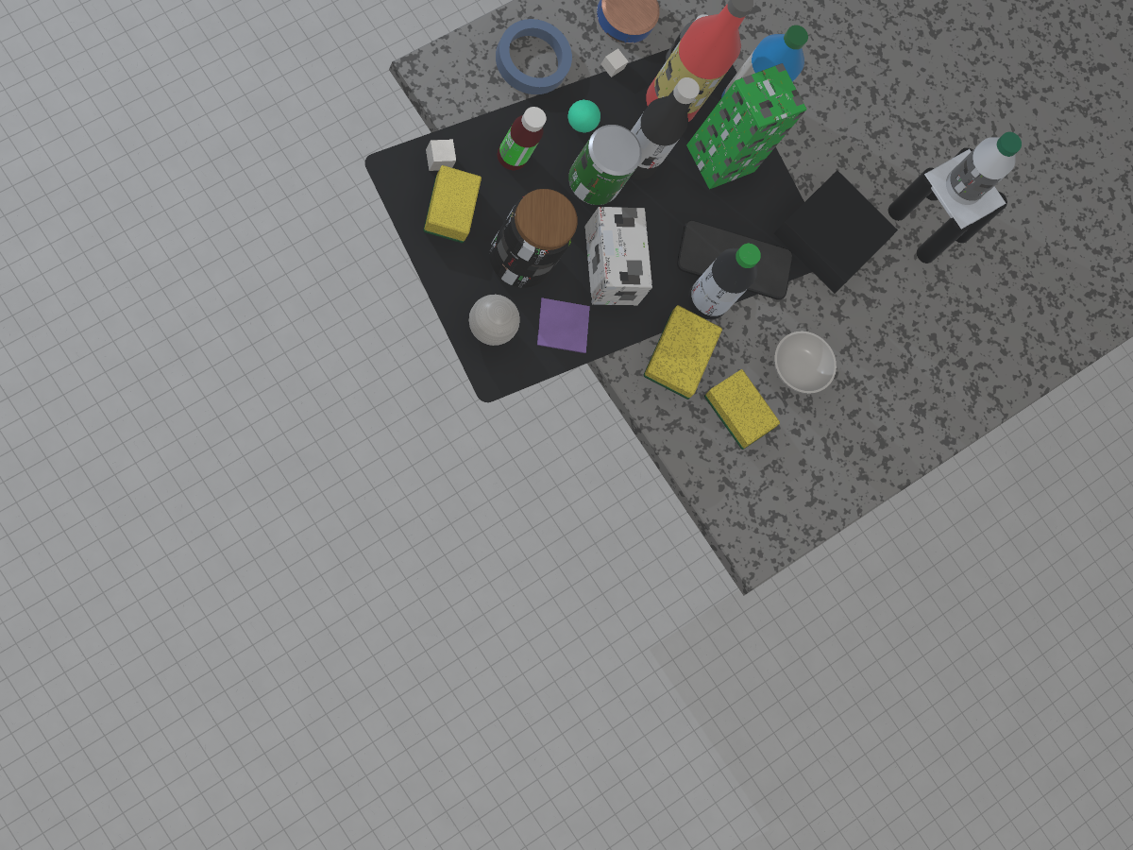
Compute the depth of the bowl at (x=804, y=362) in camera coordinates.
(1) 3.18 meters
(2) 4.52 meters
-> 1
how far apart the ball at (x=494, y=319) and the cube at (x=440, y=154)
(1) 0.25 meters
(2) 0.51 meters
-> 1
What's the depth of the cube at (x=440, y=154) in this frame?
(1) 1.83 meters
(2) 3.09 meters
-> 2
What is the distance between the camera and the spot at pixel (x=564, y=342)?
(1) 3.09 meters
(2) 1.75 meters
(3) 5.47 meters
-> 1
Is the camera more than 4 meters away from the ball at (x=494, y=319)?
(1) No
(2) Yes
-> 1
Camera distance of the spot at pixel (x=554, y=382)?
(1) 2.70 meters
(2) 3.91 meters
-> 2
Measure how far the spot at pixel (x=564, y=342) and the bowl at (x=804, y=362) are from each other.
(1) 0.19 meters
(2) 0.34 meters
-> 2
